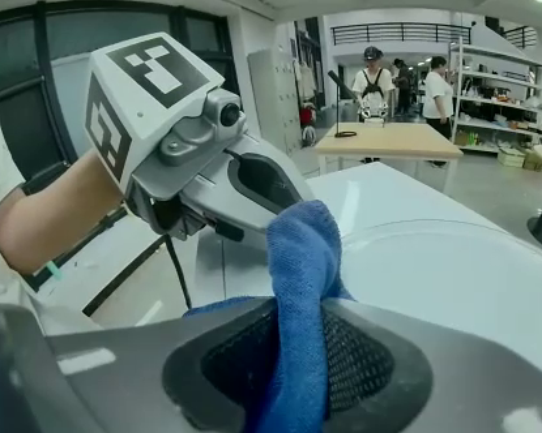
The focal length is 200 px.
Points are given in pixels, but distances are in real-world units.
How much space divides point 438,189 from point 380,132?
46.18 inches

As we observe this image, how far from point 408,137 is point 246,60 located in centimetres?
270.2

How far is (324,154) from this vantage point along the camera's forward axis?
124.5cm

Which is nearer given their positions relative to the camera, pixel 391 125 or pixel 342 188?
pixel 342 188

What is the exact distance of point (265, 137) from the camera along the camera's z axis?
317.3 cm

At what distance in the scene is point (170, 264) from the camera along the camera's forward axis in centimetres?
178.8

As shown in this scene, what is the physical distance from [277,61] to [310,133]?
5.226 ft

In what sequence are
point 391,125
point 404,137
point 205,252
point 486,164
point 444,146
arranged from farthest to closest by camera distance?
point 486,164
point 391,125
point 404,137
point 444,146
point 205,252

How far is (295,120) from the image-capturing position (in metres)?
3.377

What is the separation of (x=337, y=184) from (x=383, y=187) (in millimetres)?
67

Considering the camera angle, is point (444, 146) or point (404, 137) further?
point (404, 137)

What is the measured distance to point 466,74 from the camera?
5.597 ft

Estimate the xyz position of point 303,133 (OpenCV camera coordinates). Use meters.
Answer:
(0.635, -1.697, 3.752)

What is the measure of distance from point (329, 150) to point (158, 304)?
174.2 centimetres

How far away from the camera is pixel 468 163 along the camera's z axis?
2027 millimetres

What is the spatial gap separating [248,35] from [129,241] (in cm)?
332.2

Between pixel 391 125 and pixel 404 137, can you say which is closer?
pixel 404 137

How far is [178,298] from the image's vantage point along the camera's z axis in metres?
1.471

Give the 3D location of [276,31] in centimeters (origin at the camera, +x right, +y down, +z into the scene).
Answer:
(-4.4, -369.3, 302.1)

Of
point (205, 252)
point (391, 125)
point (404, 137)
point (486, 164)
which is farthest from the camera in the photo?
point (486, 164)

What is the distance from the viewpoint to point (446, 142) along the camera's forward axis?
3.226 feet

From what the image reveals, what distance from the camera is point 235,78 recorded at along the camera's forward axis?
279.0cm

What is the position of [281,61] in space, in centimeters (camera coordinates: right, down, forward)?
(8.4, -242.2, 257.2)
